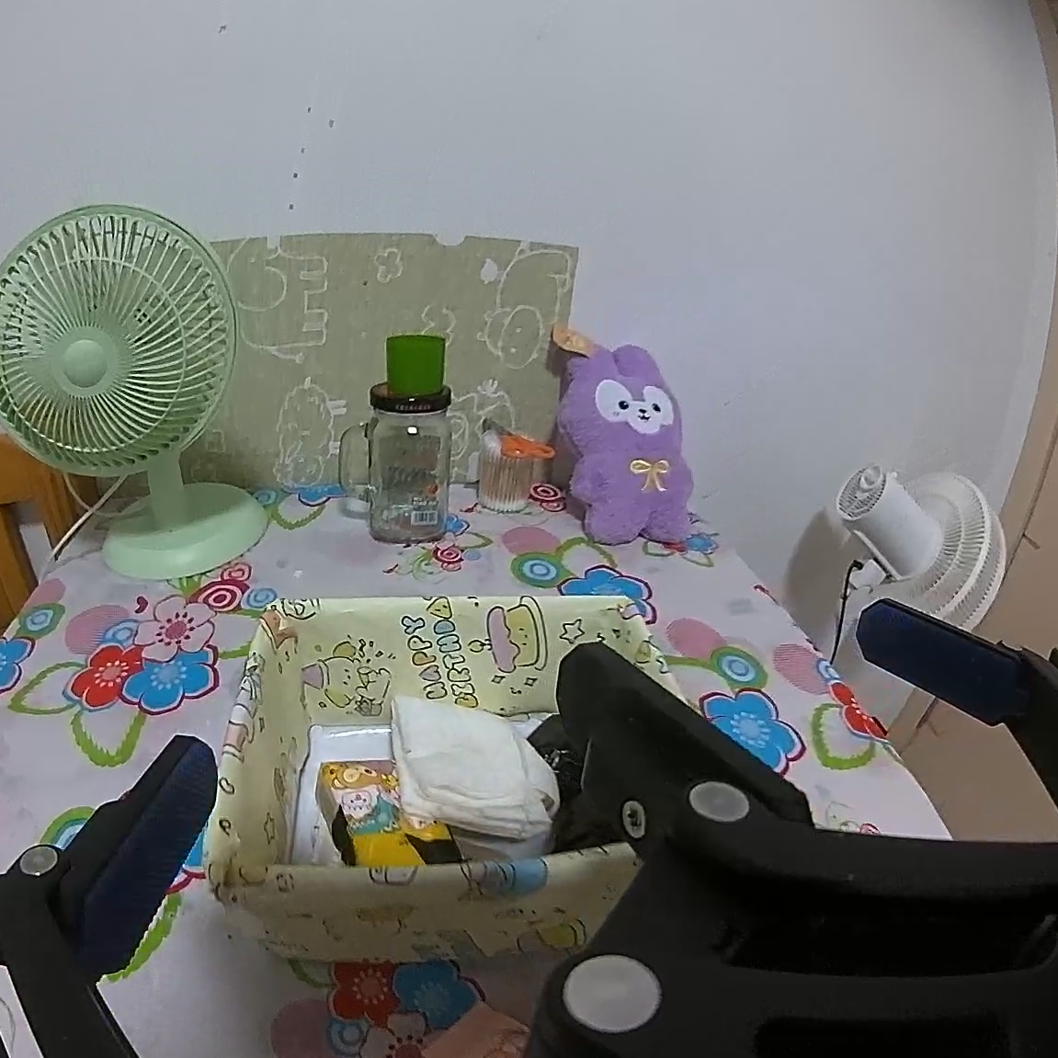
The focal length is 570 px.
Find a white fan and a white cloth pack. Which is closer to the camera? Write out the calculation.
White fan: pixel (914, 529), depth ≈ 56.2 cm
White cloth pack: pixel (465, 769), depth ≈ 25.2 cm
Compare the depths: 25.2 < 56.2
Answer: white cloth pack
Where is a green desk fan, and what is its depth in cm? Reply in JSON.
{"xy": [108, 325], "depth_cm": 30.4}
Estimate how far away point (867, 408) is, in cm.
66.2
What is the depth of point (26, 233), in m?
0.407
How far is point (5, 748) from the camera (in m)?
0.286
